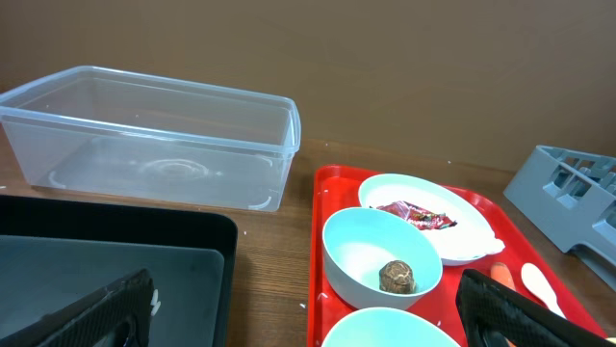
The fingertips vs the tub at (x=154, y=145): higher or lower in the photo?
Lower

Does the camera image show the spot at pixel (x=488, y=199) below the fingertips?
No

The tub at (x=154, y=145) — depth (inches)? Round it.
Roughly 13 inches

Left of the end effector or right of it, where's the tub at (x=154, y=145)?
Left

